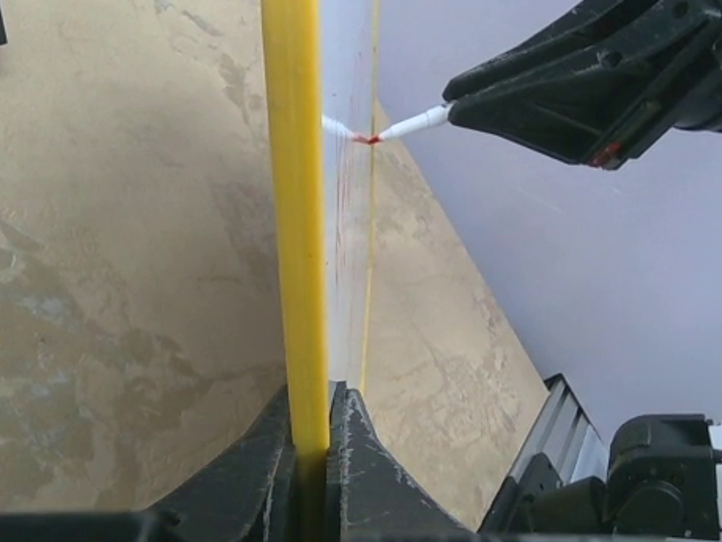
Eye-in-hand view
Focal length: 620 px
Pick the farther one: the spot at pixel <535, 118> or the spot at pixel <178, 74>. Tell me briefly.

The spot at pixel <178, 74>, I'd say.

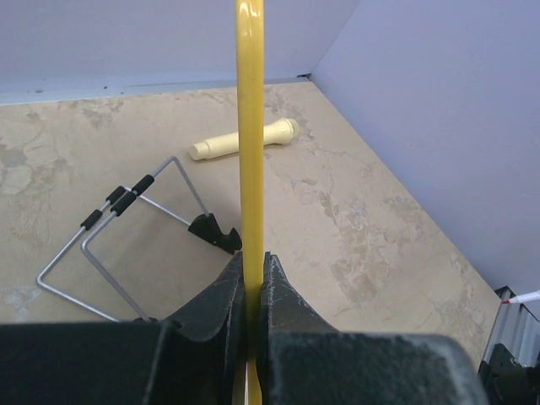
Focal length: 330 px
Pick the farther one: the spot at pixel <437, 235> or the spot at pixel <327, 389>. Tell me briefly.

The spot at pixel <437, 235>, I'd say.

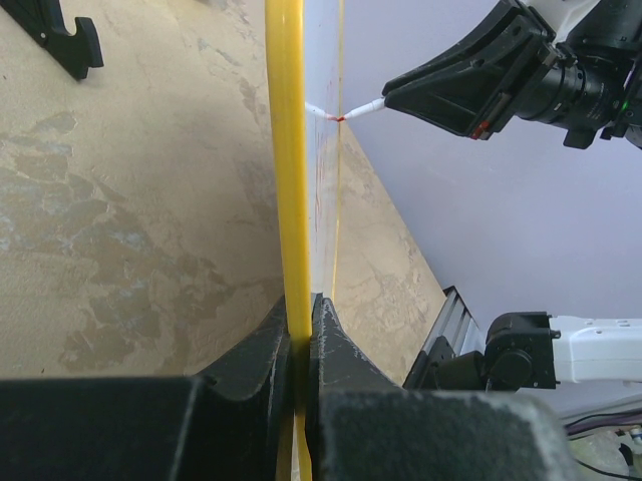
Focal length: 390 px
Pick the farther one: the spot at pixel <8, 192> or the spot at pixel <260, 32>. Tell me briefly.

The spot at pixel <260, 32>, I'd say.

